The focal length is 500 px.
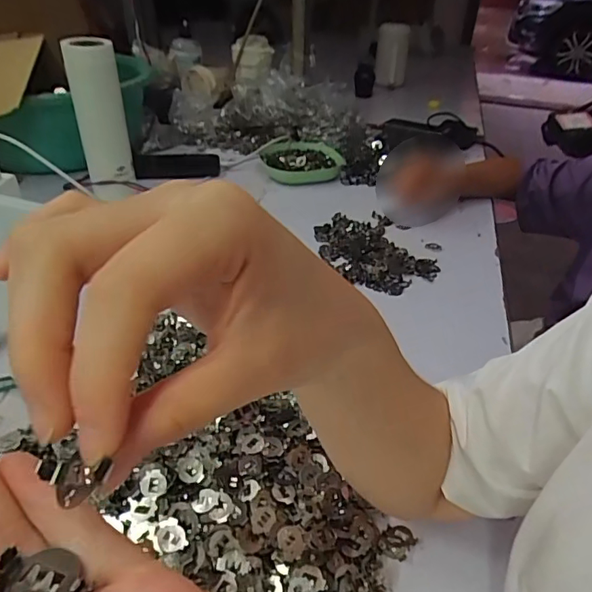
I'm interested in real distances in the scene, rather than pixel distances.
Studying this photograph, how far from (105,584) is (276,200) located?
743mm

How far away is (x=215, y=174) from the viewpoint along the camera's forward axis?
911 millimetres

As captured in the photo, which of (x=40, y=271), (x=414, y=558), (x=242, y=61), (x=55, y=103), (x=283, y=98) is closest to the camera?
(x=40, y=271)

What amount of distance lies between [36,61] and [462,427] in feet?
2.893

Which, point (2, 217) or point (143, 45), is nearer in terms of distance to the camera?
point (2, 217)

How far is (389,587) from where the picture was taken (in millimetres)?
327

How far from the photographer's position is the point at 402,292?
616 millimetres

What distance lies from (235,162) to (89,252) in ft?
2.798

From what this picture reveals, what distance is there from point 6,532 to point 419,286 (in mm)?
550

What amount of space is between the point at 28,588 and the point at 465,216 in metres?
0.770

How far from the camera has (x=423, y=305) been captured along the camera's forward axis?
0.599 meters

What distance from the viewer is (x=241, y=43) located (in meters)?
1.125

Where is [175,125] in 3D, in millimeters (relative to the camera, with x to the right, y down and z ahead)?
(-244, -348, 1054)

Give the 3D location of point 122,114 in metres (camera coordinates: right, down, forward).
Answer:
(-0.256, -0.268, 0.770)

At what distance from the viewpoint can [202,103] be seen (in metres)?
1.087

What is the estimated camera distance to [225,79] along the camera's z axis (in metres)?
1.206

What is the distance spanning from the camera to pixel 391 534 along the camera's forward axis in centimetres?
35.6

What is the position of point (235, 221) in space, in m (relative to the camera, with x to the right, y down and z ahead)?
(-0.016, -0.020, 0.135)

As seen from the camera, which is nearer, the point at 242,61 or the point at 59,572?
the point at 59,572

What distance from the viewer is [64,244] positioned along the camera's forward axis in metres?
0.124

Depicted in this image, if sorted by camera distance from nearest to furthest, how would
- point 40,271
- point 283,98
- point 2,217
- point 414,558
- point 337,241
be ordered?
point 40,271
point 414,558
point 2,217
point 337,241
point 283,98

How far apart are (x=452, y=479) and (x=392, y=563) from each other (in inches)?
3.66

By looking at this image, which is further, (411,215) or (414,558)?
(411,215)
